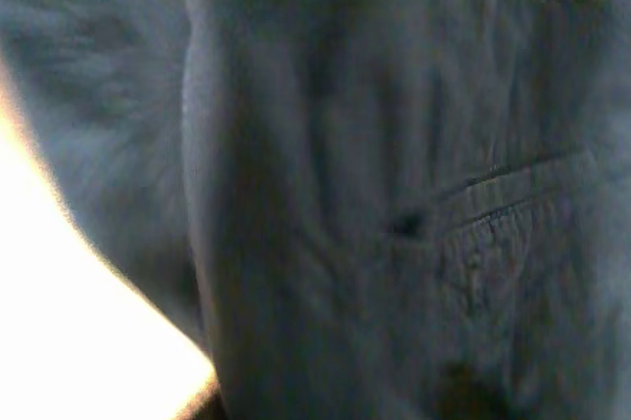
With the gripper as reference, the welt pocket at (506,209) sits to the right.
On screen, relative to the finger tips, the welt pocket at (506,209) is higher.
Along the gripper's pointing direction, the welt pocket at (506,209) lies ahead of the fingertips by 7.4 cm.
